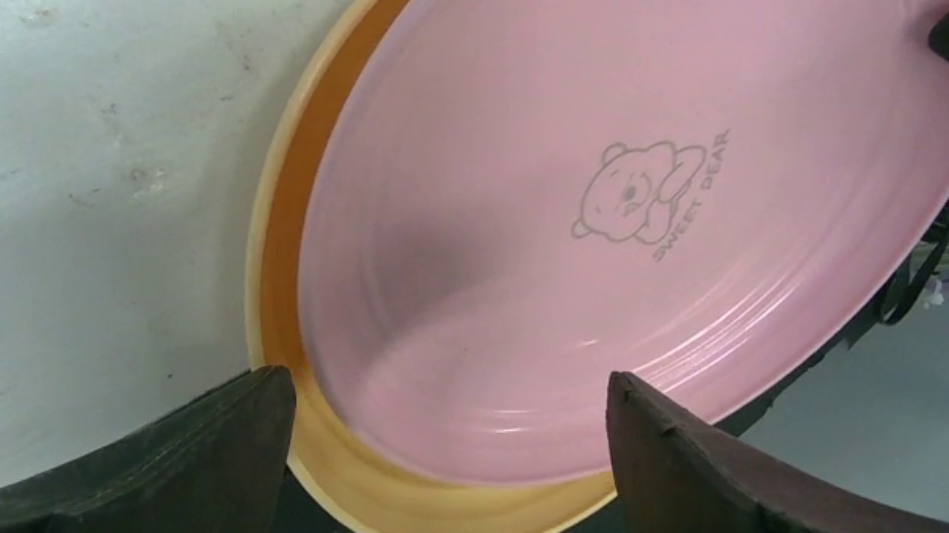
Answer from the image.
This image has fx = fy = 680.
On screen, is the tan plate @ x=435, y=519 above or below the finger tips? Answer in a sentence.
In the picture, the tan plate @ x=435, y=519 is below the finger tips.

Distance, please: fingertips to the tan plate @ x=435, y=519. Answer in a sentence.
The separation between the fingertips and the tan plate @ x=435, y=519 measures 3.1 inches.

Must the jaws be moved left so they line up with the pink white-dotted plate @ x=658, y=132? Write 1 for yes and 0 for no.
0

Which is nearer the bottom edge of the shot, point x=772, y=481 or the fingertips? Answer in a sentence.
Point x=772, y=481 is nearer the bottom of the shot than the fingertips.

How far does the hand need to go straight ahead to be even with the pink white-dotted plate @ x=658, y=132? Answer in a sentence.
The fingertips would come level with the pink white-dotted plate @ x=658, y=132 after a forward move of 2.9 inches.

